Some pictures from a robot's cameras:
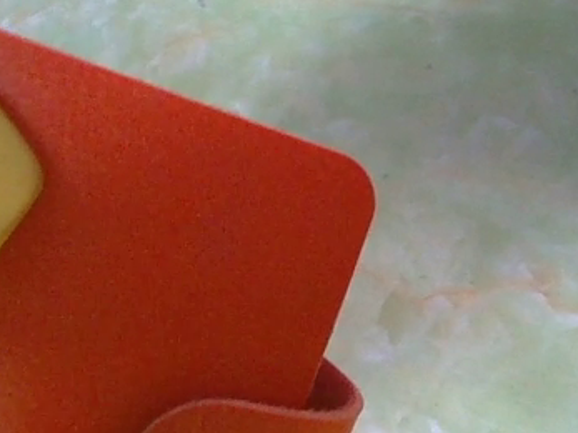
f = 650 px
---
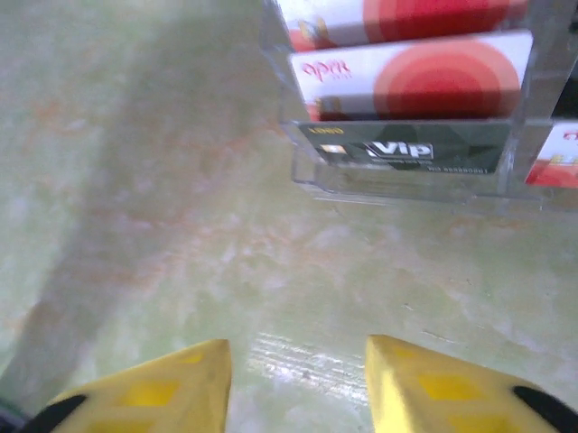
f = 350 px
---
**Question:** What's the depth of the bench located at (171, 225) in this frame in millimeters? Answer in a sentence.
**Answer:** By my estimate, the bench located at (171, 225) is 260mm from the camera.

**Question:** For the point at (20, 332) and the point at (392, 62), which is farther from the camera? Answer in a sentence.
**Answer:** Between the point at (20, 332) and the point at (392, 62), the more distant from the lens is the point at (20, 332).

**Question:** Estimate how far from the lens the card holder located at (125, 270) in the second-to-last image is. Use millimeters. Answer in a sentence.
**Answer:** The camera sees the card holder located at (125, 270) in the second-to-last image at a depth of 90mm.

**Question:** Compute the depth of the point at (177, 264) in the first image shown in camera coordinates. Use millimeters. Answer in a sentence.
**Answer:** The point at (177, 264) in the first image shown is at a depth of 91mm.

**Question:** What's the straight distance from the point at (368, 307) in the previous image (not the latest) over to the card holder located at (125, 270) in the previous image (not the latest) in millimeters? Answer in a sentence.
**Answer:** The estimated distance from the card holder located at (125, 270) in the previous image (not the latest) to the point at (368, 307) in the previous image (not the latest) is 183mm.

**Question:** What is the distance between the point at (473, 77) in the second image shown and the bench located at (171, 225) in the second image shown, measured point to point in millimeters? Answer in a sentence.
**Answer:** Going straight from the point at (473, 77) in the second image shown to the bench located at (171, 225) in the second image shown covers 212mm.

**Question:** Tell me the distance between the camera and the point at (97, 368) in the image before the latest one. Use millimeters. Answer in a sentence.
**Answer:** The image puts the point at (97, 368) in the image before the latest one at a depth of 90mm.

